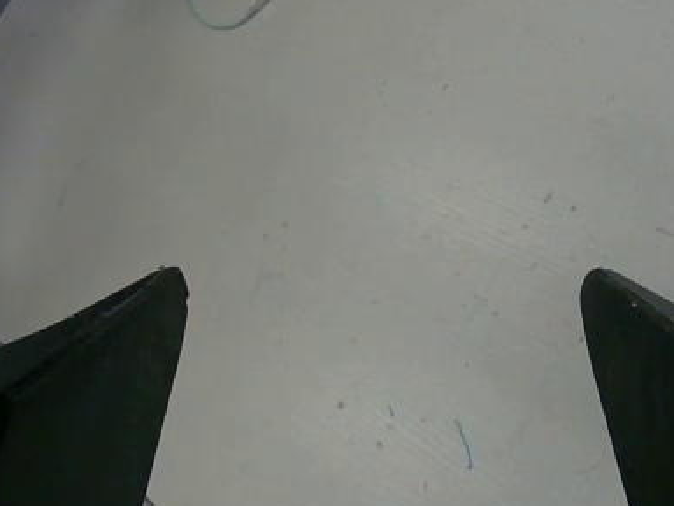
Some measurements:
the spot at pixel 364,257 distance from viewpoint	16.1 inches
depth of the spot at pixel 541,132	14.6 inches
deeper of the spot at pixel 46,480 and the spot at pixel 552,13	The spot at pixel 552,13
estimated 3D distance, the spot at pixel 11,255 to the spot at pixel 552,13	18.3 inches
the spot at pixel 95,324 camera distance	4.4 inches
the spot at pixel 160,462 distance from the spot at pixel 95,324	14.2 inches
